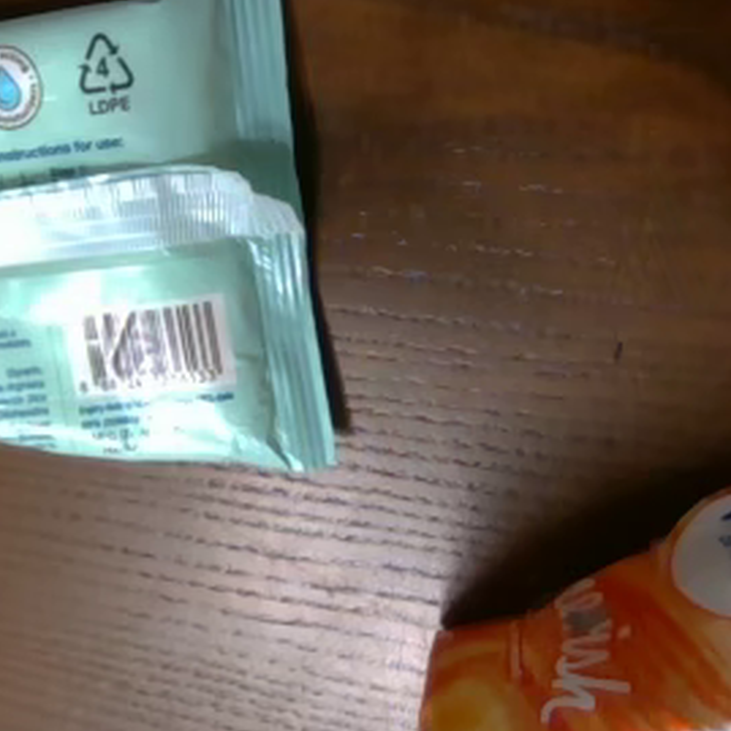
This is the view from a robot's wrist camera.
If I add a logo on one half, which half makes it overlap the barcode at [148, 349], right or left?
Left.
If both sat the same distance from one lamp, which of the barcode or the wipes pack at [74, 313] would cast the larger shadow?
The wipes pack.
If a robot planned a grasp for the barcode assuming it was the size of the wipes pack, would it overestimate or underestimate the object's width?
Overestimate.
